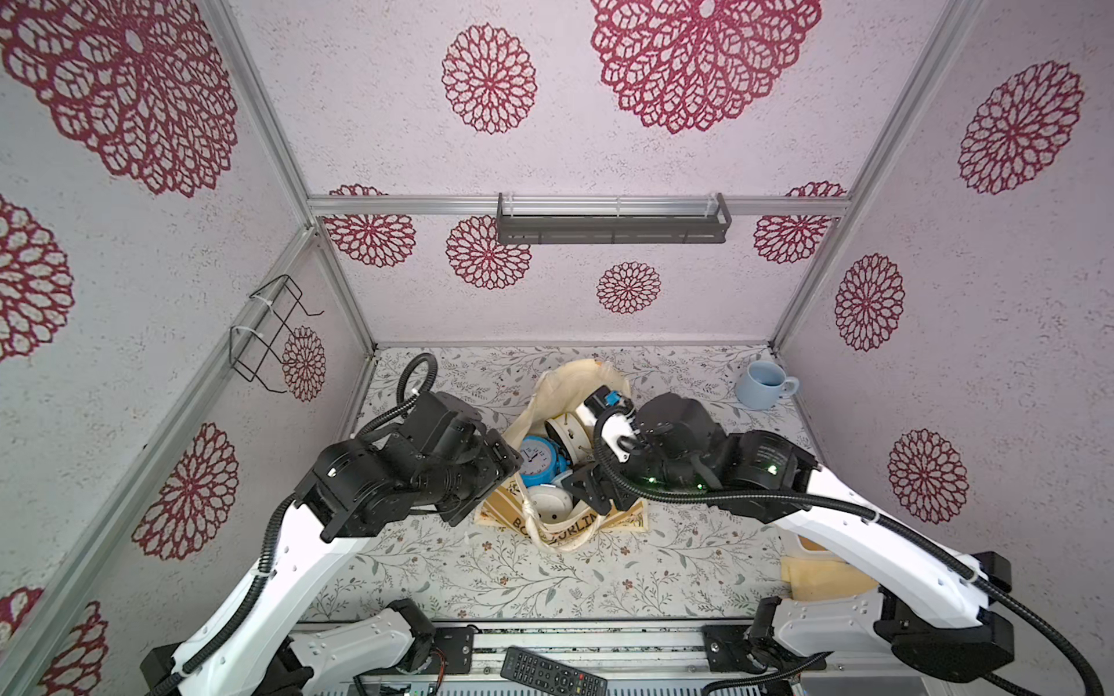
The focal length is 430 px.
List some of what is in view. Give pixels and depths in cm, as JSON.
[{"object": "black remote control", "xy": [518, 664], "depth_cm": 72.3}]
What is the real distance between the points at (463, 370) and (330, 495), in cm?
80.8
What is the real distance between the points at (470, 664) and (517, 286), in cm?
83.7
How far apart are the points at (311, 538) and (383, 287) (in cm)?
87.7
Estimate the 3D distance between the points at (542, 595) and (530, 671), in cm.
12.9
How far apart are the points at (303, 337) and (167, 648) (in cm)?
70.9
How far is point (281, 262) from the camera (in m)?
0.871
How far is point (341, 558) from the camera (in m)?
0.395
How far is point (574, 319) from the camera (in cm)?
122.1
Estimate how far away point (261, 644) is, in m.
0.380
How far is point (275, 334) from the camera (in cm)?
80.3
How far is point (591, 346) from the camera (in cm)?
123.7
